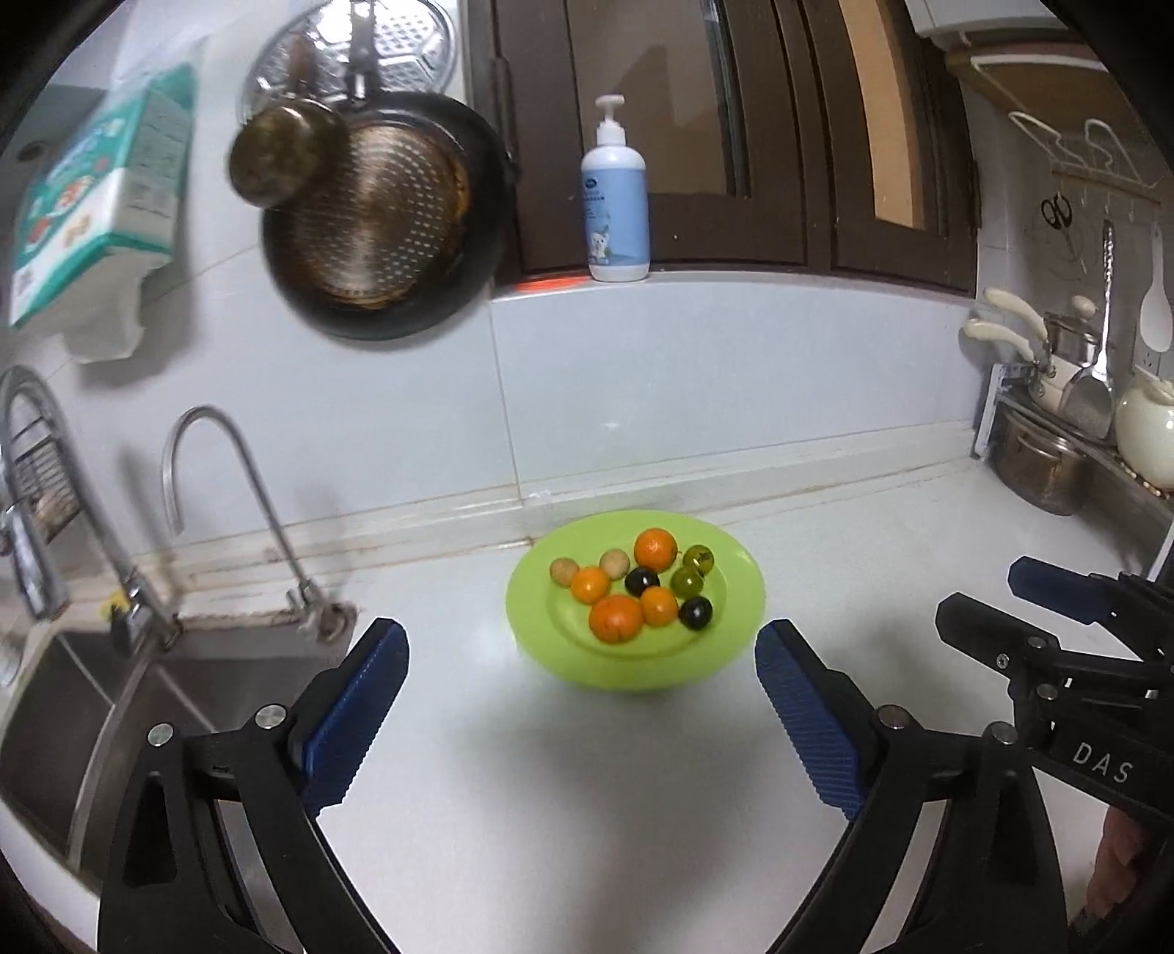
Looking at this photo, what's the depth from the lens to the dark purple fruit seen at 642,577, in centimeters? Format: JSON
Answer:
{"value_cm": 36.7}
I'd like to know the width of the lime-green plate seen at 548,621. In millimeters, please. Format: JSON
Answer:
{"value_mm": 215}
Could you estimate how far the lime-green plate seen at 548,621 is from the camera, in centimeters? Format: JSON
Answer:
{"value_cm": 35.4}
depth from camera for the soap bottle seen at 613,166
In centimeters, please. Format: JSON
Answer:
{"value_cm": 31.3}
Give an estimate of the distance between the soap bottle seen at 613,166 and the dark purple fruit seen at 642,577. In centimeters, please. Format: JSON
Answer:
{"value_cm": 35.7}
